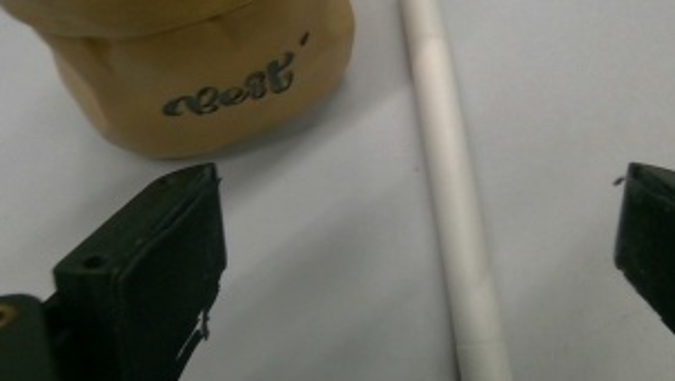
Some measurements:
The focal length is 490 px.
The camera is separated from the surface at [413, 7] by 0.160 m.
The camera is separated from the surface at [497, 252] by 0.138 m.
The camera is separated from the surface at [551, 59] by 0.157 m.
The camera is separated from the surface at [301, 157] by 0.150 m.
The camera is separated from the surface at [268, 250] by 0.141 m.
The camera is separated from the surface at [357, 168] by 0.148 m.
